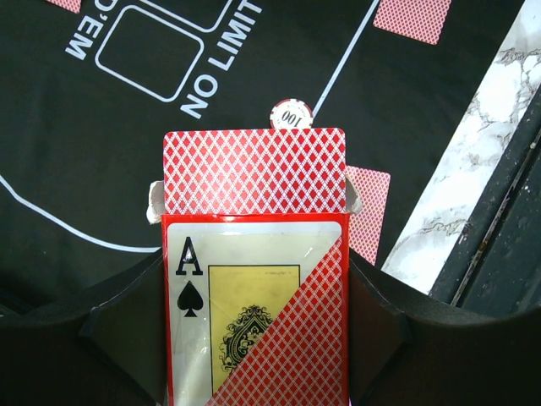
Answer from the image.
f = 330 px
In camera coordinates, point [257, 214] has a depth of 11.2 cm.
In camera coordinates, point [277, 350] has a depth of 11.2 cm.
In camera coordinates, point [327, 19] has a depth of 31.5 cm.
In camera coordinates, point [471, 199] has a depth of 29.9 cm.
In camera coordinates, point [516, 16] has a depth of 30.7 cm.
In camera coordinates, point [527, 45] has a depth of 30.5 cm.
